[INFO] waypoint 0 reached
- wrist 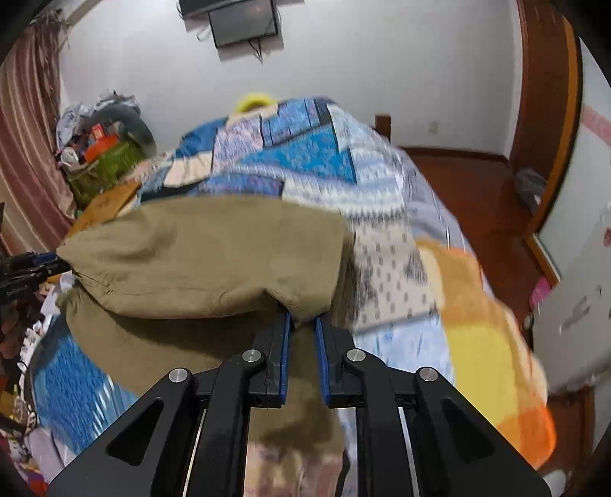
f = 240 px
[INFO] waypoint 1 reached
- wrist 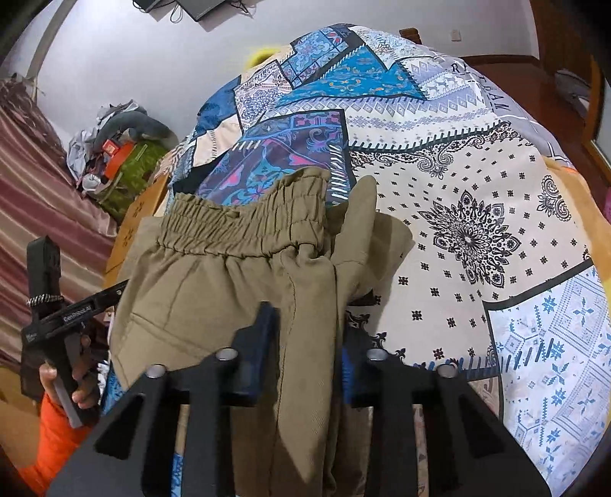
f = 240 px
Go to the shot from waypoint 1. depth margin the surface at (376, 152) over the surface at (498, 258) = 109 millimetres.
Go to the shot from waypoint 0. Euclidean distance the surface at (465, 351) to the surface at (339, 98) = 1601 millimetres.
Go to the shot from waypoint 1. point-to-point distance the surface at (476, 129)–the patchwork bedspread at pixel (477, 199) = 116 millimetres.
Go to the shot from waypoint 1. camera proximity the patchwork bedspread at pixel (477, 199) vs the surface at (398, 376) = The surface at (398, 376).
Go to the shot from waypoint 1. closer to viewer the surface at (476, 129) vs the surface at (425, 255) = The surface at (425, 255).
